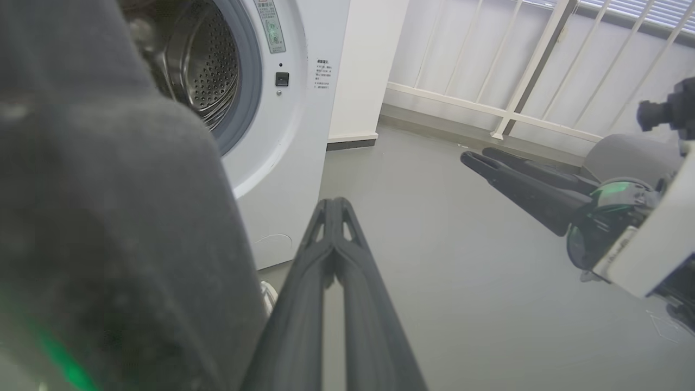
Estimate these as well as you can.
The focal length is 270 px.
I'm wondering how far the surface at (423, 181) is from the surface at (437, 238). 38.6 cm.
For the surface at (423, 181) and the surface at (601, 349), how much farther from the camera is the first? 57.7 cm.
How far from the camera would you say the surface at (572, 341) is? 67.4 cm.
